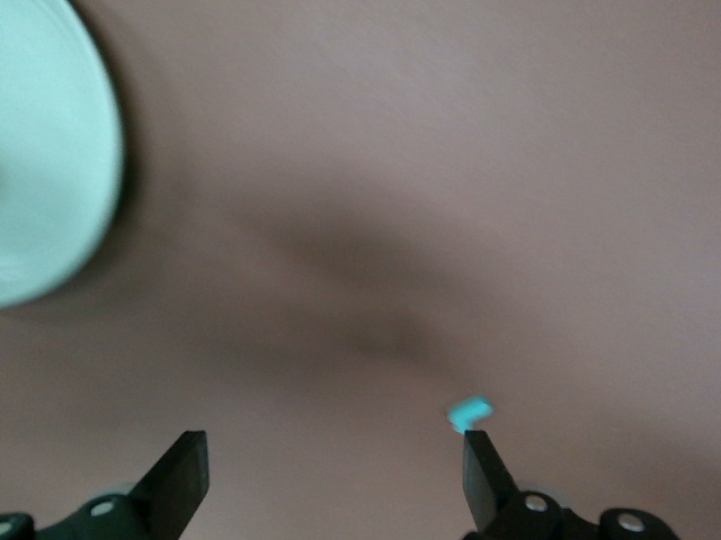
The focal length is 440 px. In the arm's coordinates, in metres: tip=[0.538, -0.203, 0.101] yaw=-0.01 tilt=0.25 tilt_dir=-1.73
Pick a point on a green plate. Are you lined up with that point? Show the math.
Green plate: at (61, 129)
Where the gripper would land: (352, 319)
Gap right in the image ≈ -0.152 m
Gap up in the image ≈ 0.114 m
Image right, in the arm's axes = (cos(yaw), sin(yaw)) = (cos(-0.01), sin(-0.01)) = (1.000, -0.010)
Image up, in the arm's axes = (-sin(yaw), cos(yaw)) = (0.010, 1.000)
Move = gap right · image right + gap up · image up = -0.152 · (1.000, -0.010) + 0.114 · (0.010, 1.000) = (-0.151, 0.116) m
New position = tip + move = (0.538, -0.203) + (-0.151, 0.116) = (0.387, -0.087) m
Distance to move = √((-0.151)² + 0.116²) = 0.190 m
Lined up (within 0.02 m)? 0.190 ≥ 0.02, so no
